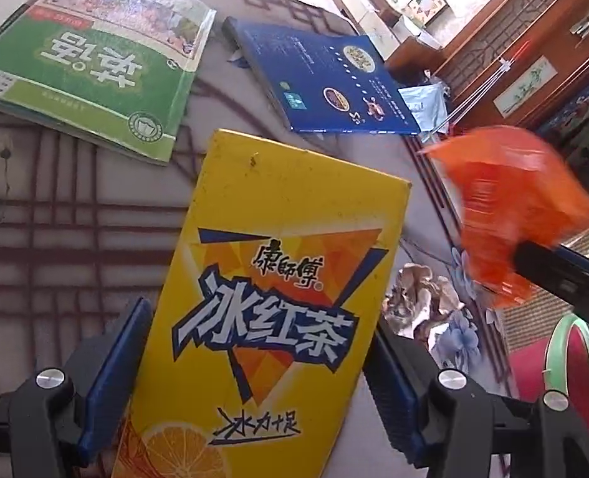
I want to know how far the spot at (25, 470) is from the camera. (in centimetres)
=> 4.3 centimetres.
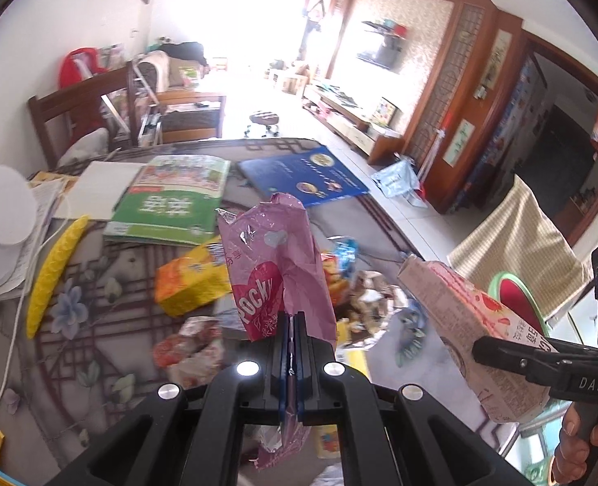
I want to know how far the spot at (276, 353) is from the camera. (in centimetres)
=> 8.6 centimetres.
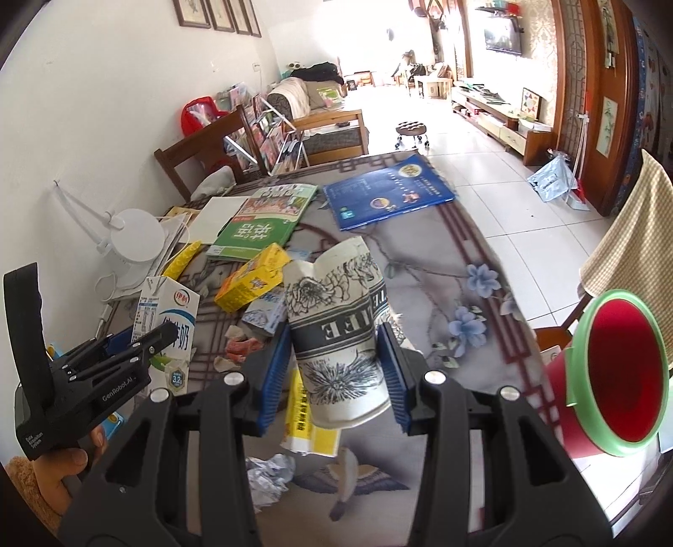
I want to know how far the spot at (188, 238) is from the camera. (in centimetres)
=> 60.1 centimetres.
